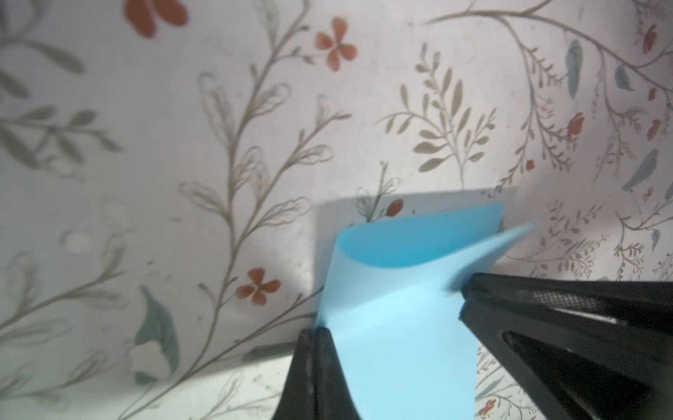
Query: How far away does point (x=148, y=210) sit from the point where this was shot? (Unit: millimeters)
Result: 64 millimeters
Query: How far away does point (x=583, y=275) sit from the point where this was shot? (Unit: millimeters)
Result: 163 millimeters
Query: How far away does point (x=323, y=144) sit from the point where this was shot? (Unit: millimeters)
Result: 75 millimeters
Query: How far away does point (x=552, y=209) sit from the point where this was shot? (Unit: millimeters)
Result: 128 millimeters
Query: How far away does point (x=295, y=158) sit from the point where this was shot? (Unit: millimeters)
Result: 73 millimeters
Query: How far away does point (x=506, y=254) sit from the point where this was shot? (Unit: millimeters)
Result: 126 millimeters
